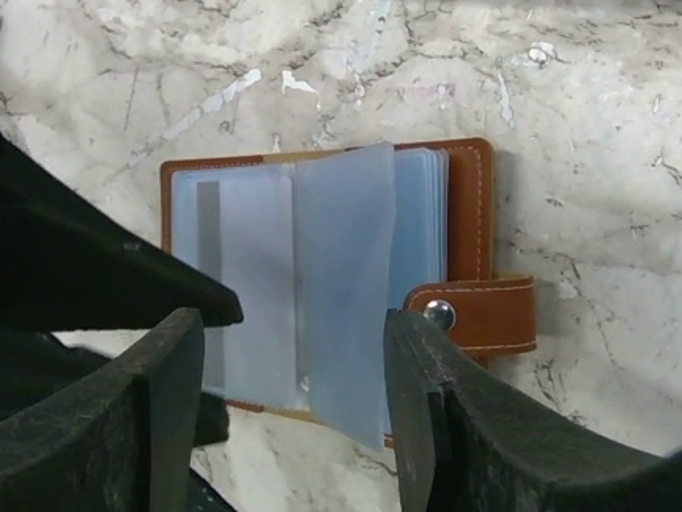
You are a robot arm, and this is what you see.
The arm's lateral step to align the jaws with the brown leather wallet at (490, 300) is 54 mm to the right.
